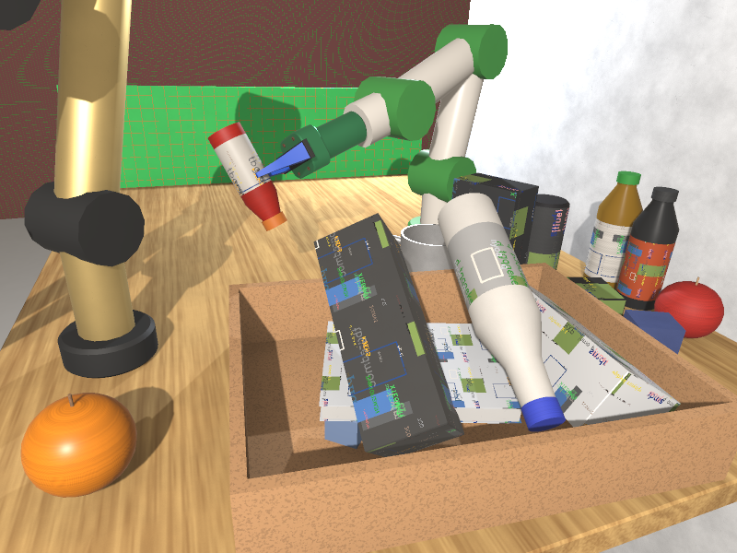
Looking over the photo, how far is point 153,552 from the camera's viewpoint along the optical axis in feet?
1.150

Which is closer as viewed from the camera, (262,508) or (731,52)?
(262,508)

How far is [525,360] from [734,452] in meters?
0.187

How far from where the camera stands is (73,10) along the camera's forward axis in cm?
44.2

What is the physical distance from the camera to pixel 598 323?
55.6 cm

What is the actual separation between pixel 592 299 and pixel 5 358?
0.650 metres

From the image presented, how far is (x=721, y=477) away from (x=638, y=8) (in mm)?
784

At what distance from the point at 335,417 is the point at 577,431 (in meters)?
0.190

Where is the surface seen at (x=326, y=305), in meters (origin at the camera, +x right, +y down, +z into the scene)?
(-0.049, 0.034, 0.598)

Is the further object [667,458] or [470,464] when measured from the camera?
[667,458]

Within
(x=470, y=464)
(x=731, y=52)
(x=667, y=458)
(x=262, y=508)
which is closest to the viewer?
(x=262, y=508)

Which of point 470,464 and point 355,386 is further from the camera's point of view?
point 355,386

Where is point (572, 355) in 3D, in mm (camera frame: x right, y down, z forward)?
(181, 70, 450)

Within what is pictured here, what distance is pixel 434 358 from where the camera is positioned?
431mm

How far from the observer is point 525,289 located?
0.449 meters

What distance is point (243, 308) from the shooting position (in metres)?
0.574

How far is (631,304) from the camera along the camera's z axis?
717 millimetres

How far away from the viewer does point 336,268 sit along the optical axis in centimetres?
45.2

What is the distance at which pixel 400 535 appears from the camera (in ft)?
1.174

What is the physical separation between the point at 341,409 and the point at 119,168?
1.040ft

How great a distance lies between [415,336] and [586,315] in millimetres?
272

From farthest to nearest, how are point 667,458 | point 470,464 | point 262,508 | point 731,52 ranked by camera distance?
point 731,52
point 667,458
point 470,464
point 262,508

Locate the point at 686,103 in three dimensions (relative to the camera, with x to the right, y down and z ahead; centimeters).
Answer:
(50.6, -27.4, 80.7)
